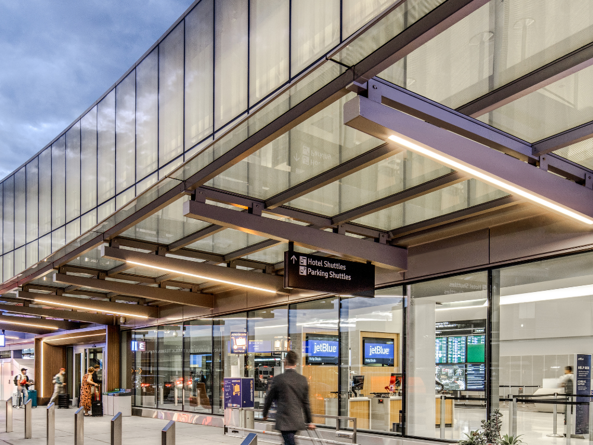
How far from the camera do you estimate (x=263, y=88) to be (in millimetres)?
10803

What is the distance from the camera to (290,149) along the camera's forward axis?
348 inches

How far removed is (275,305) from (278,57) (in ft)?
29.2

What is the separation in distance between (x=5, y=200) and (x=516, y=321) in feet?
70.8

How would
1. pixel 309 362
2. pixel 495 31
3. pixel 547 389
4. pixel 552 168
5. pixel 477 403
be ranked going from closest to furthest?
pixel 495 31 < pixel 552 168 < pixel 477 403 < pixel 309 362 < pixel 547 389

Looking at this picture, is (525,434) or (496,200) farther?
(525,434)

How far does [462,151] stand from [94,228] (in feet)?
24.9

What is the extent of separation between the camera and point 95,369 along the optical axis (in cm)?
2313

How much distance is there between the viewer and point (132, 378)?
26242 mm

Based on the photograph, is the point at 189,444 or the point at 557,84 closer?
the point at 557,84

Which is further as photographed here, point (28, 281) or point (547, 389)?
point (547, 389)

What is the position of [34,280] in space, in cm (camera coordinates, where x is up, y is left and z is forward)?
(-142, 637, 1785)

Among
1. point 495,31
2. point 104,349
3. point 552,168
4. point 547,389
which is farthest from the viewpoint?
point 104,349

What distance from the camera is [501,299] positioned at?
12.7 m

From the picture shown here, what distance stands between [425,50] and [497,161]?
1371 mm

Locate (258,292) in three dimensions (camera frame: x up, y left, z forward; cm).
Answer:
(-173, 96, 1852)

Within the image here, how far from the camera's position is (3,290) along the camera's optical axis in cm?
1855

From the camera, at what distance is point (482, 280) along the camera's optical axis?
12.2 m

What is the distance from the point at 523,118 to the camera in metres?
7.94

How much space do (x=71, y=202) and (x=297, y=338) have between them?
29.8 ft

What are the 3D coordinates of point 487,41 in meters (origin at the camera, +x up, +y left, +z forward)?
(1.72, -1.82, 7.26)

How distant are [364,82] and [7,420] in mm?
14006

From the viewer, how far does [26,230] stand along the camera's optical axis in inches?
1083
